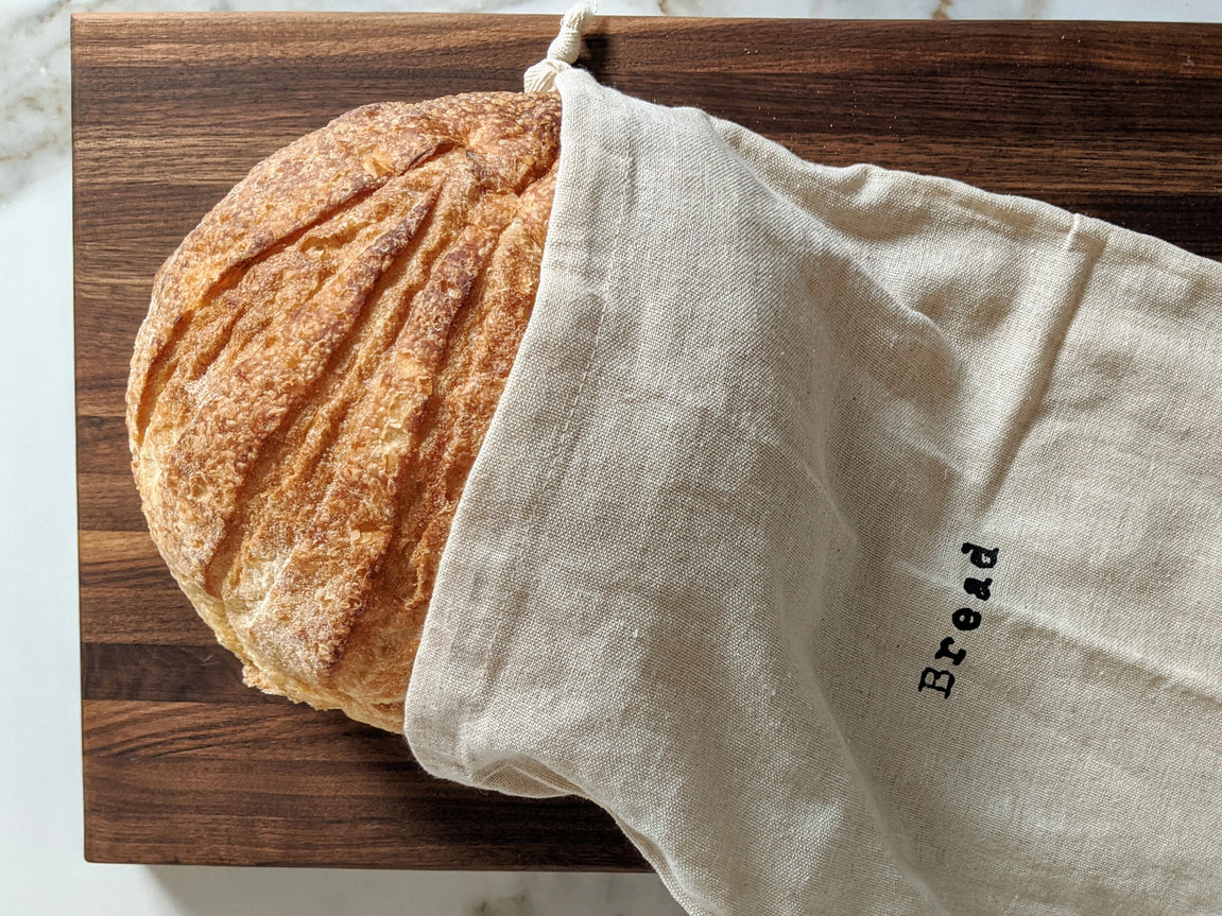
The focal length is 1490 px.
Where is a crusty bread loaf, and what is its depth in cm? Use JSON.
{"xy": [340, 383], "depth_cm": 45.1}
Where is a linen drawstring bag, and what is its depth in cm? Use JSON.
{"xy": [958, 590], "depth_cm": 52.2}
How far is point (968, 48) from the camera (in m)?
0.562
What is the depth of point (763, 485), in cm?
45.8
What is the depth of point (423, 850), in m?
0.572
